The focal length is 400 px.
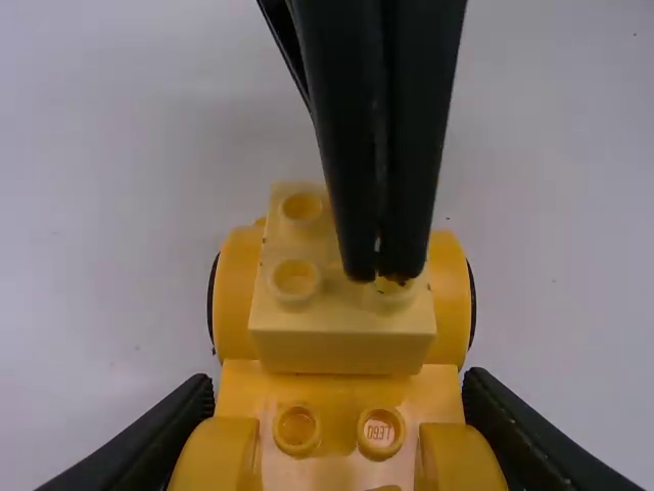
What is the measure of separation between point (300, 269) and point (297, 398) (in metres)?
0.027

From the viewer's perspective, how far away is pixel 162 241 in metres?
0.129

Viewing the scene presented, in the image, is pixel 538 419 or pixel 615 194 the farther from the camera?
pixel 615 194

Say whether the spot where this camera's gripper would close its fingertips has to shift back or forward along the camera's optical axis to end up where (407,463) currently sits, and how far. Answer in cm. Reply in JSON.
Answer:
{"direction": "back", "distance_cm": 2.0}

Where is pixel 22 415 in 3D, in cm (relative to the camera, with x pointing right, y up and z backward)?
(-7.8, -4.2, -9.9)

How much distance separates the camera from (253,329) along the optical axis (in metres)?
0.071

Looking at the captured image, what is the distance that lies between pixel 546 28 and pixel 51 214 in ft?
0.796

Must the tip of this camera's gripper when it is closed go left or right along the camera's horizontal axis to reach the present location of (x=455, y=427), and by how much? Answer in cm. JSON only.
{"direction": "right", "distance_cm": 2.2}

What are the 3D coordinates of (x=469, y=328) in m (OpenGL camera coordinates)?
(0.029, -0.017, -0.087)

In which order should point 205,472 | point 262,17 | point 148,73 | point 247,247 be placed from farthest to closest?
point 262,17, point 148,73, point 247,247, point 205,472

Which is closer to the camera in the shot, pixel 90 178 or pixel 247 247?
pixel 247 247

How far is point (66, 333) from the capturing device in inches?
4.37

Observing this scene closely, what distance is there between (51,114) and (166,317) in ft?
0.376

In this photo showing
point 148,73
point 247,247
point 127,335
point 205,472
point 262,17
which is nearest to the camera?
point 205,472

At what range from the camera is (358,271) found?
0.066m

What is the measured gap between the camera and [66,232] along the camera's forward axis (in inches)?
5.14

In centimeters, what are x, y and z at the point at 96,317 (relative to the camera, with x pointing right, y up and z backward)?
(-6.9, -2.0, -11.4)

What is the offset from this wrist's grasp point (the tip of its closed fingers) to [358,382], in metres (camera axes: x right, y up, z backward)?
(0.004, 0.007, 0.013)

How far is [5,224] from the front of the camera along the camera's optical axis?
132mm

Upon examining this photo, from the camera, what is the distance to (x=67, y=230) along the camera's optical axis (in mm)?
131

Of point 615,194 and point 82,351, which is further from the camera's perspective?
point 615,194

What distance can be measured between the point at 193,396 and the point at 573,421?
91mm

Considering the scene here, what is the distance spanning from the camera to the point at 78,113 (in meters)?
0.165

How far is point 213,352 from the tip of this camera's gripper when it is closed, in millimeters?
36

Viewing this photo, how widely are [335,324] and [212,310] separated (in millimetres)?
33

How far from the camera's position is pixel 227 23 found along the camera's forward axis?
0.207 meters
